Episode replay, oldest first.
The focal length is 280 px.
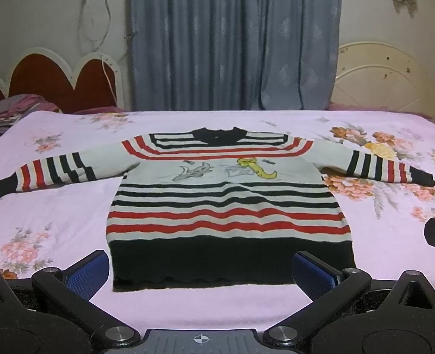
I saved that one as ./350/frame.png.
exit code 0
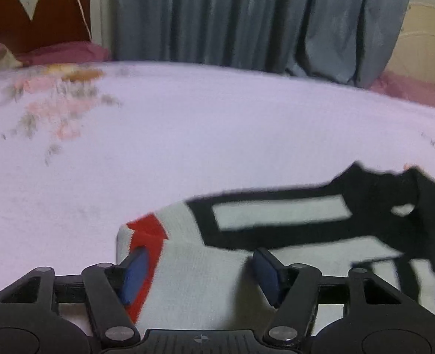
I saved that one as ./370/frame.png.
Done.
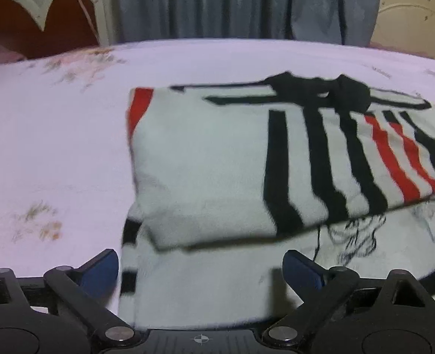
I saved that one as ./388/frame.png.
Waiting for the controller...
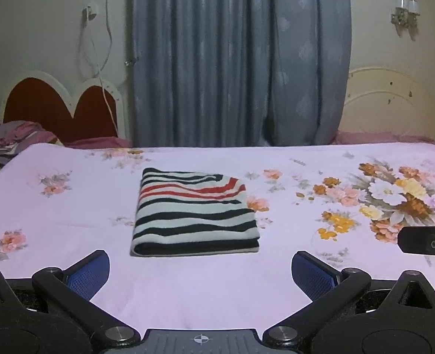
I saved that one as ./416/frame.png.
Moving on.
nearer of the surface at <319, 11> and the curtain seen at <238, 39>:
The surface at <319, 11>.
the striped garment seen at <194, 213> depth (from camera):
0.6 m.
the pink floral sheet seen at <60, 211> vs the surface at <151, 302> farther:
The pink floral sheet seen at <60, 211>.
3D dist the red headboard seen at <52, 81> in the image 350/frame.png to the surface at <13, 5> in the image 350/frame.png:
0.9 m.
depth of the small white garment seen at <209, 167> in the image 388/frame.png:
0.2 m.
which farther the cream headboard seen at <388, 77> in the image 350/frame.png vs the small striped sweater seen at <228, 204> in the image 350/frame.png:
The cream headboard.
